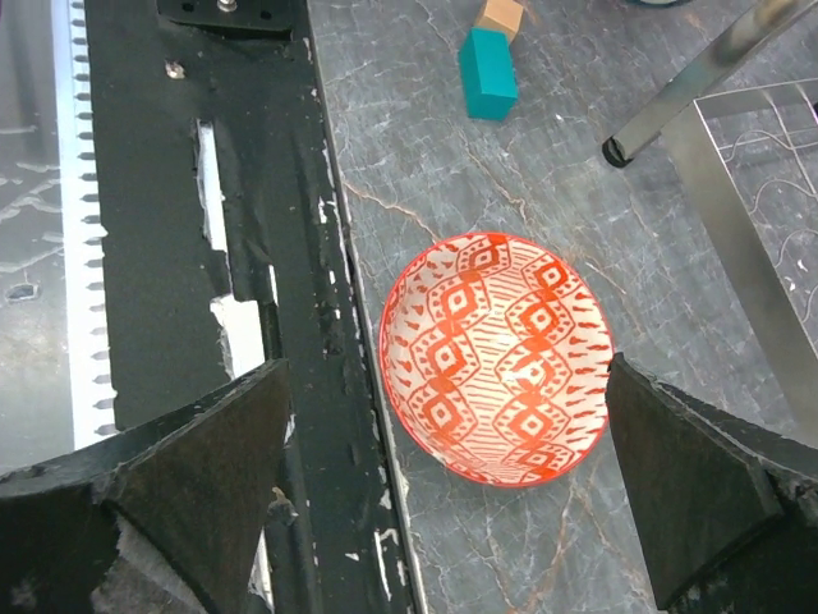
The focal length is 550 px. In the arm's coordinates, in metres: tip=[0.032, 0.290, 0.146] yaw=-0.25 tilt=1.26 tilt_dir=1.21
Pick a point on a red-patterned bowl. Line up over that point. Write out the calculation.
Red-patterned bowl: pixel (495, 335)
Spot straight below the gripper: (355, 434)
Offset right in the picture ≈ 0.071 m
Offset up in the picture ≈ 0.054 m
Picture right, in the arm's axes = (cos(yaw), sin(yaw)) = (cos(-0.25), sin(-0.25)) = (0.969, -0.247)
Picture up, in the arm's axes = (-sin(yaw), cos(yaw)) = (0.247, 0.969)
Move = offset right × picture right + offset up × picture up = 0.071 × (0.969, -0.247) + 0.054 × (0.247, 0.969) = (0.082, 0.035) m
Target = tip + move = (0.032, 0.290) + (0.082, 0.035) = (0.114, 0.325) m
Length of the move = √(0.082² + 0.035²) = 0.089 m
Lined up already (within 0.02 m)? 0.089 ≥ 0.02, so no
